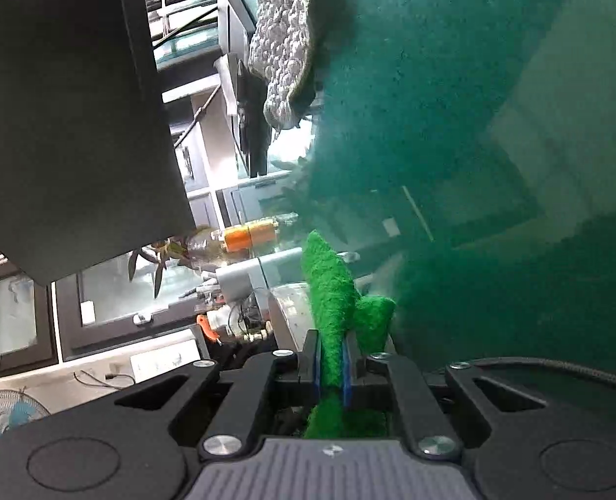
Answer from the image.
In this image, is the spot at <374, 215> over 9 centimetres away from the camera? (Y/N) Y.
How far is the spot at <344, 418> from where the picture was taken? Roughly 10.2 centimetres.
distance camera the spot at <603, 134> Roughly 6.1 centimetres.
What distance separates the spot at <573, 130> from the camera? Roughly 6.9 centimetres.
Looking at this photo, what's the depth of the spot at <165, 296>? Roughly 136.5 centimetres.
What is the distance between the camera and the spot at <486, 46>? Roughly 8.7 centimetres.
